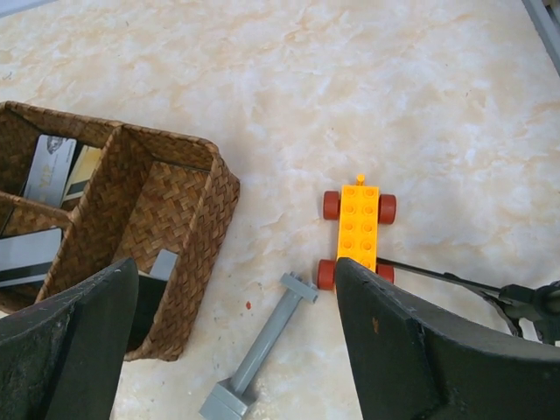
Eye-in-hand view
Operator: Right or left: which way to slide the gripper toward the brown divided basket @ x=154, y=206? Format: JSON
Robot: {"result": "left"}
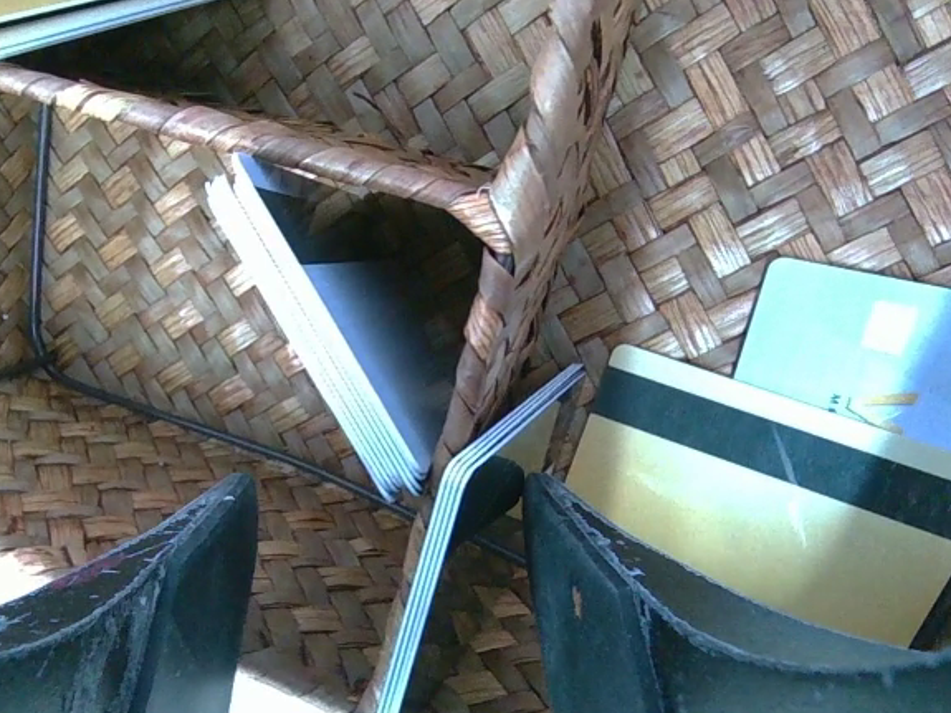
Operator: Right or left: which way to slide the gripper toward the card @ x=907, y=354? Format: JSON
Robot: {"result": "right"}
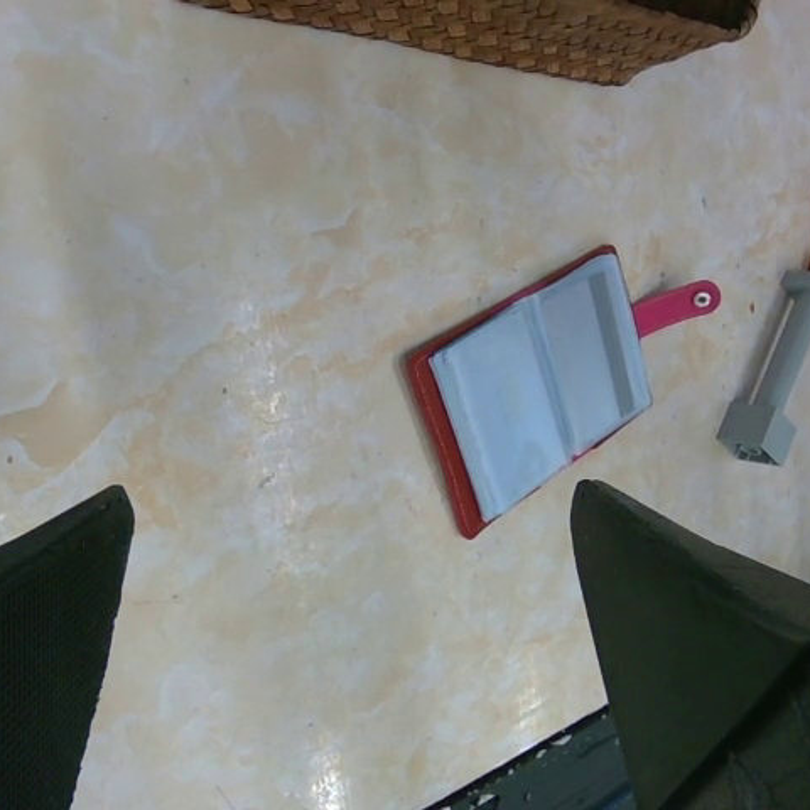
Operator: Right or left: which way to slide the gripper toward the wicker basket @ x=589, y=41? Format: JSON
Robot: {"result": "right"}
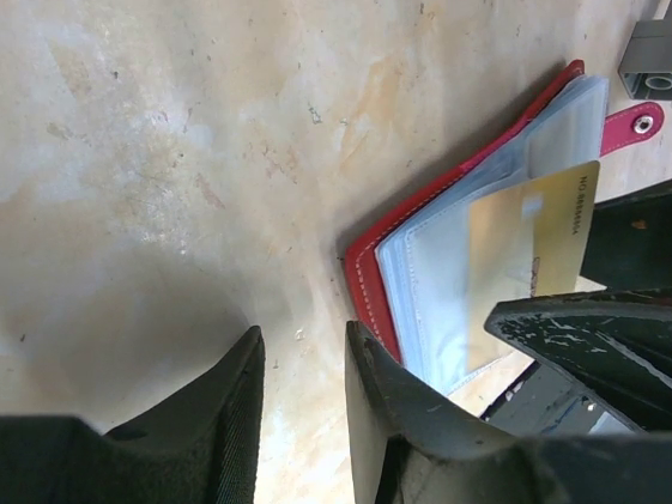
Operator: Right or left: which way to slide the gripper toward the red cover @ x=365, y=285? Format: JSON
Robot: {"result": "right"}
